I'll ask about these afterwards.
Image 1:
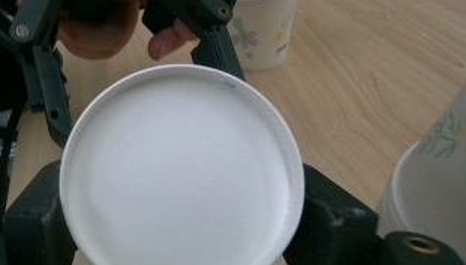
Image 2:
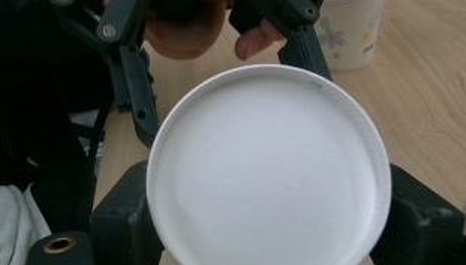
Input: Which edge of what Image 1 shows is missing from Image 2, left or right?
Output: right
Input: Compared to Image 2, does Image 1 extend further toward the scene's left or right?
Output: right
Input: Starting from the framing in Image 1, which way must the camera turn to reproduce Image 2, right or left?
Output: left
